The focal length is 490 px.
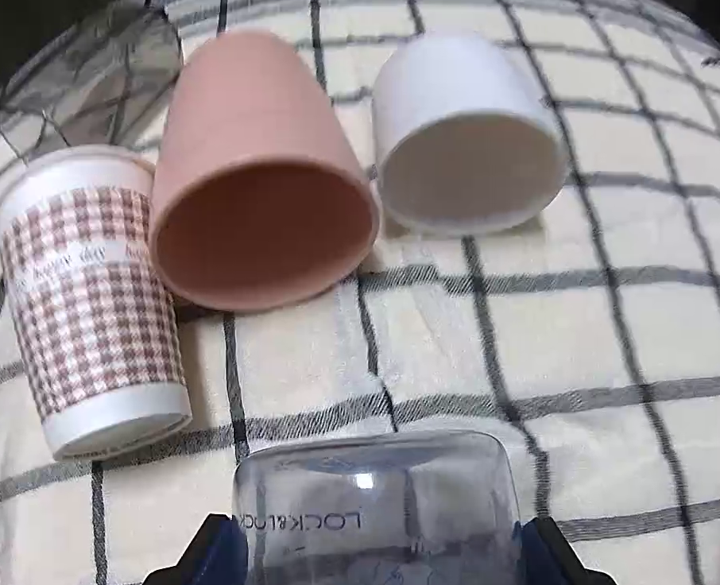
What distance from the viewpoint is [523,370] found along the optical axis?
17.1cm

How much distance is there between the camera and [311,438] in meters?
0.16

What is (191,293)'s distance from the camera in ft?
0.55

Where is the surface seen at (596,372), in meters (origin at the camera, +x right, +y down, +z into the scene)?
(0.090, 0.027, 0.169)

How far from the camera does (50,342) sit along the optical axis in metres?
0.13

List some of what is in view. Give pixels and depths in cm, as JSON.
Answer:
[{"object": "pink tumbler", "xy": [258, 178], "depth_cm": 16.7}, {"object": "houndstooth paper cup", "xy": [95, 313], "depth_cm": 13.2}, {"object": "white cup", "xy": [465, 138], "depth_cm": 15.1}, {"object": "checked cloth", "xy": [663, 377], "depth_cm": 16.6}]

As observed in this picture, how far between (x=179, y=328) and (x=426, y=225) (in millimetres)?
105

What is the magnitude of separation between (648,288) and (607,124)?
99 mm

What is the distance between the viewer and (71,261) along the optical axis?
0.13 m

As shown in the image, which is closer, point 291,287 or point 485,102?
point 485,102

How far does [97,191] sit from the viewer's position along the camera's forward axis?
0.14m

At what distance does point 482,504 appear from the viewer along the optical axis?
0.09 meters

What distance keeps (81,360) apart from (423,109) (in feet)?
0.42

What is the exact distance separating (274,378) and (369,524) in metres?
0.10

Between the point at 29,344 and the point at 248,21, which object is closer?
the point at 29,344

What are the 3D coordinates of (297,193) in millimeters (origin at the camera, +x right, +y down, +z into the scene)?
(-21, -35, 168)

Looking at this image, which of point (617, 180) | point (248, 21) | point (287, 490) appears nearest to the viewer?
point (287, 490)

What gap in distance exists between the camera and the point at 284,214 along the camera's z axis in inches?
6.91
